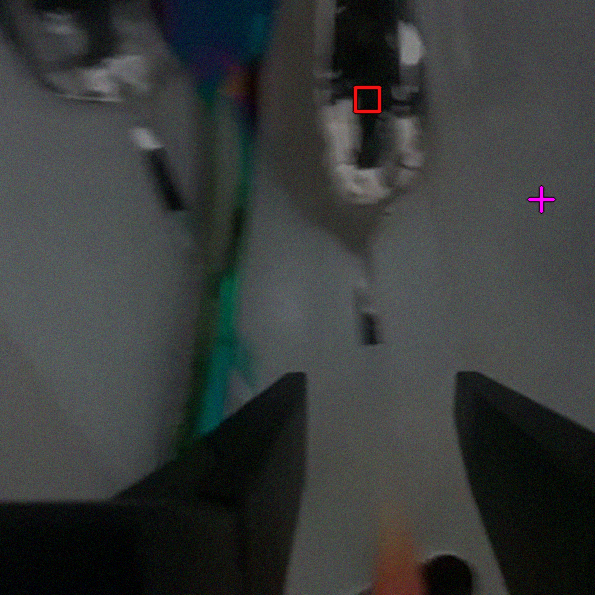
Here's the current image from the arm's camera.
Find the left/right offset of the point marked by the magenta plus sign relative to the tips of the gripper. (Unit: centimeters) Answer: Right 5.5 centimetres
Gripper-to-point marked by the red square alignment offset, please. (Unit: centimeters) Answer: Left 0.1 centimetres, up 5.6 centimetres
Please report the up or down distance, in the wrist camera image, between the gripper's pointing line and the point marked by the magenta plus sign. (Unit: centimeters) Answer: Up 2.7 centimetres
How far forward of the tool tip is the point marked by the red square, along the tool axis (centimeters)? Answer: 4.4 centimetres
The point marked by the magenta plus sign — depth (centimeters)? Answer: 16.5 centimetres
